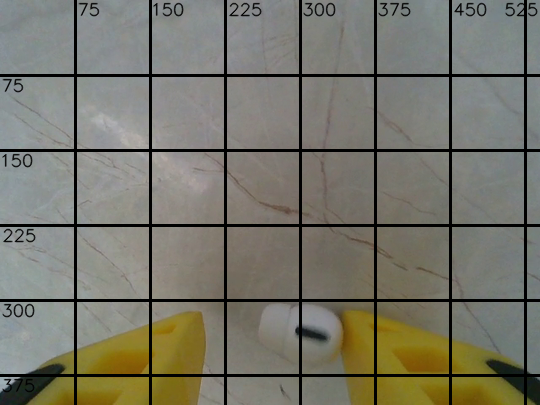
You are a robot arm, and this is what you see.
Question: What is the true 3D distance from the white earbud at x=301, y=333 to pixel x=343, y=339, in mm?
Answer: Roughly 12 millimetres

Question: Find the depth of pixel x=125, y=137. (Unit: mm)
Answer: Roughly 83 millimetres

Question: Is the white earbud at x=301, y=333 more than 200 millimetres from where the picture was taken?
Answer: No

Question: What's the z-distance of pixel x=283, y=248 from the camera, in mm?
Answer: Roughly 87 millimetres

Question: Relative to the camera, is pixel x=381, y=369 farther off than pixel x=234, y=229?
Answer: No

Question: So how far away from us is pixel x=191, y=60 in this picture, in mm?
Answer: Roughly 72 millimetres

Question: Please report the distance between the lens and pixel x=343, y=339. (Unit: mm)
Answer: Roughly 87 millimetres

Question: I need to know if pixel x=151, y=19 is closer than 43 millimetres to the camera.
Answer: No

